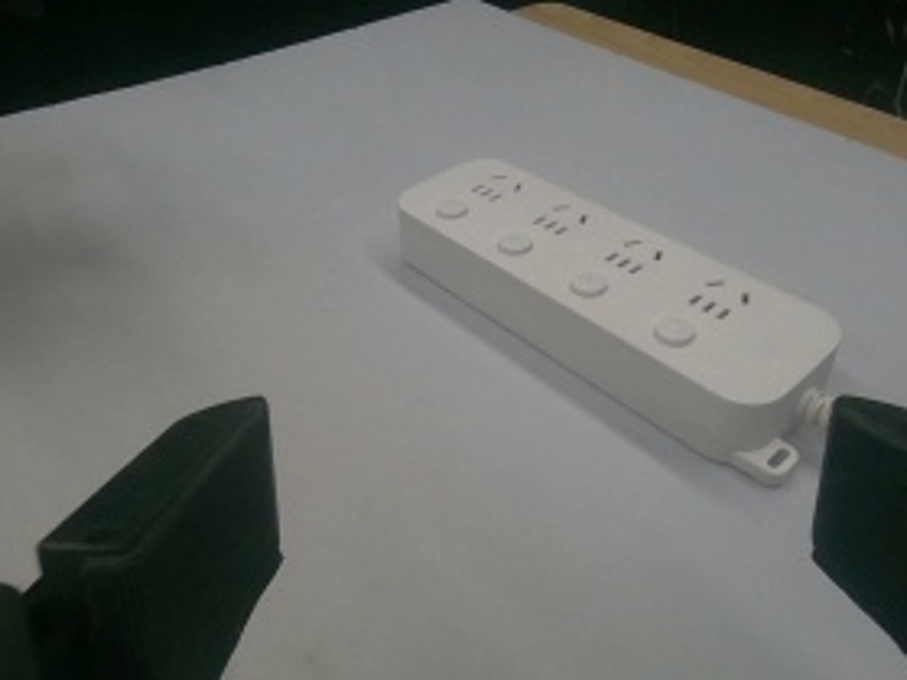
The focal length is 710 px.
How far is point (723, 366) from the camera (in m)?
0.244
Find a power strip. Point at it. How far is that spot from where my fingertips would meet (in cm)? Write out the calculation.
Where the fingertips would meet: at (523, 431), depth ≈ 11.2 cm
Power strip: at (694, 343), depth ≈ 25.4 cm
Forward = object depth - fingertip depth = 25.4 - 11.2 = 14.2 cm
Right of the fingertips ≈ 7.3 cm
Down from the fingertips ≈ -2.3 cm
Total distance = sqrt(forward^2 + right^2 + down^2) = sqrt(14.2^2 + 7.3^2 + (-2.3)^2) = 16.1 cm
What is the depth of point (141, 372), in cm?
29.9
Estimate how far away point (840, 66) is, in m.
1.702
